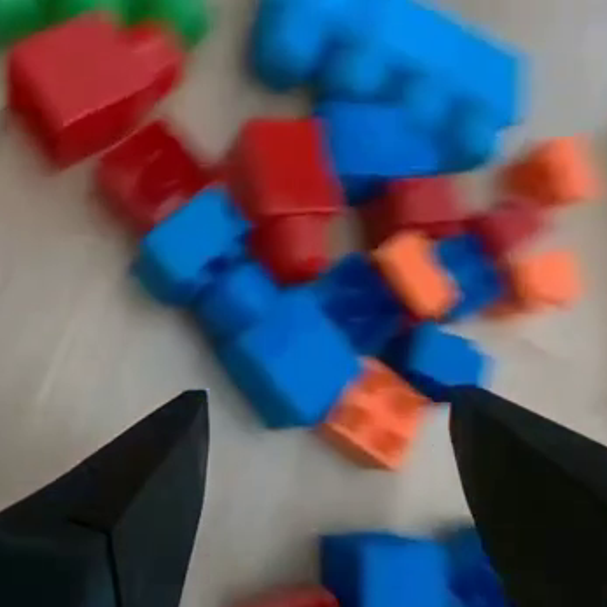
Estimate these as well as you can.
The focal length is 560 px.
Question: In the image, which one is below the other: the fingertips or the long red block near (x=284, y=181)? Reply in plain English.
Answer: The fingertips appear below the long red block near (x=284, y=181) in the image.

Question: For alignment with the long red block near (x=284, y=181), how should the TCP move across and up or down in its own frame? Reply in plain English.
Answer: The in-plane displacement from the gripper axis to the long red block near (x=284, y=181) amounts to 0.005 m left and 0.028 m up.

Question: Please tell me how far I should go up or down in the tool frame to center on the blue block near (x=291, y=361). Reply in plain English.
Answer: The up/down move of the end effector in its own frame that lines it up with the blue block near (x=291, y=361) is 0.027 m down.

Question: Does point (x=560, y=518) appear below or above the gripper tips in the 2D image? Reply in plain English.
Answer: Point (x=560, y=518) appears below the gripper tips in the 2D image.

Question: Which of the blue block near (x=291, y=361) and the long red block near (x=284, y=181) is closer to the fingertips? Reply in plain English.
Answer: Comparing distances from the fingertips to the long red block near (x=284, y=181) and to the blue block near (x=291, y=361), the shorter one belongs to the blue block.

